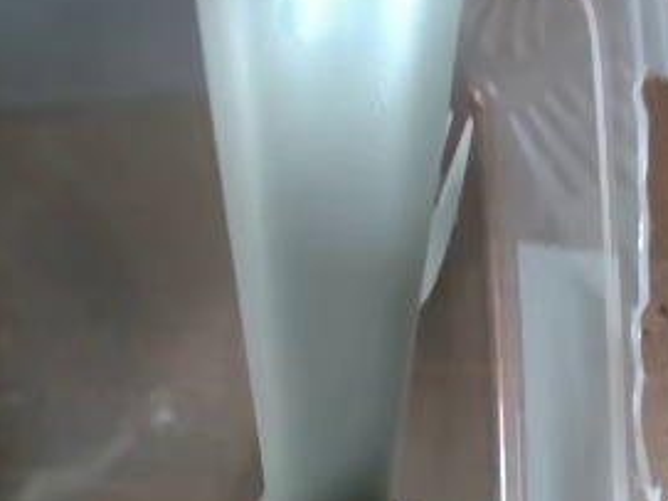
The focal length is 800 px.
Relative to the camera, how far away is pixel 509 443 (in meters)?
0.20

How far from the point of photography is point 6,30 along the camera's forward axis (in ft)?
0.68

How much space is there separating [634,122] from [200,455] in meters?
0.14

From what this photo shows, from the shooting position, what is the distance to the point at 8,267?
21.1 cm

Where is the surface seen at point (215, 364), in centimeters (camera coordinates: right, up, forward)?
(-3.1, -3.0, 20.7)

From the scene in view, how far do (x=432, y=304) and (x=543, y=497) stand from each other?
56 mm

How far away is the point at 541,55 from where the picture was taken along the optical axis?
19.6cm

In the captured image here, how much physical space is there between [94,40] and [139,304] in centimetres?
6.9

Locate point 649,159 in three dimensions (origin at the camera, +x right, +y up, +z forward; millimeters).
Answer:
(76, 22, 196)

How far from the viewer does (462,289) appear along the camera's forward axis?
200 millimetres

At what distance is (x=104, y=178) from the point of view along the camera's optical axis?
208 millimetres

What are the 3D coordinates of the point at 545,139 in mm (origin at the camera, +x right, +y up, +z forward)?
(51, 27, 197)

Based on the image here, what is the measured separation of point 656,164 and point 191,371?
12.7cm

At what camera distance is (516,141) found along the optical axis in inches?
7.79

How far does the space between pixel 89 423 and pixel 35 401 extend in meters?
0.02

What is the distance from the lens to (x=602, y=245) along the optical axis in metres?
0.20

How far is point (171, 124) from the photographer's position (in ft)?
0.67
